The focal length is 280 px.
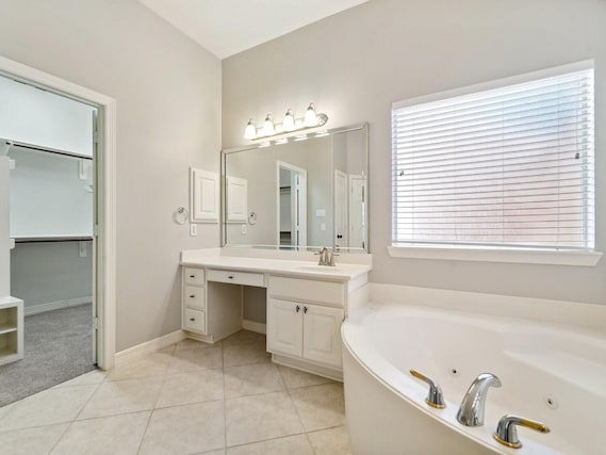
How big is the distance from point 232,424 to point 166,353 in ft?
3.78

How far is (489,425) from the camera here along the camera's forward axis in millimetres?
881

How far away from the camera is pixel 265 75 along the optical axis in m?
2.83

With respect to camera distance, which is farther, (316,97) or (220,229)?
(220,229)

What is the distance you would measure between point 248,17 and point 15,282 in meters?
3.86

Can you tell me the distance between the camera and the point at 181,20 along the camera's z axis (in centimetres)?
250

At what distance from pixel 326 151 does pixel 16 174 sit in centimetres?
366

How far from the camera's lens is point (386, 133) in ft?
7.41

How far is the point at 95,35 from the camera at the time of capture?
1.97 m

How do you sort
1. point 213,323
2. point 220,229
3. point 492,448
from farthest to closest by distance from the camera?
point 220,229 → point 213,323 → point 492,448

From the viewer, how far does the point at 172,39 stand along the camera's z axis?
254 cm

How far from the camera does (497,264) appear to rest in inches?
75.6

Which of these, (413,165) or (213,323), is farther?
(213,323)

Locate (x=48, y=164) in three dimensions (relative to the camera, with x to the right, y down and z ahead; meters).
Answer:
(-3.25, -0.80, 3.43)

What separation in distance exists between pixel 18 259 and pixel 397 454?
14.1 feet

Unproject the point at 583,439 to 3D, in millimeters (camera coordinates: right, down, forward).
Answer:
(1218, 926, 1288)

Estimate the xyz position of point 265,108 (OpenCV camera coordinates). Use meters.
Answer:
(-0.39, -1.21, 2.84)

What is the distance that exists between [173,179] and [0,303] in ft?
5.40

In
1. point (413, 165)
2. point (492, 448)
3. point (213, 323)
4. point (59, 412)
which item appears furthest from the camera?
point (213, 323)

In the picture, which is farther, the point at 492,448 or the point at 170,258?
the point at 170,258

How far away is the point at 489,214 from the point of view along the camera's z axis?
196 centimetres

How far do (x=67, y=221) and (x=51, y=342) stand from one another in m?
1.84

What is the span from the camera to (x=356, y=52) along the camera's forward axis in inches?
93.3
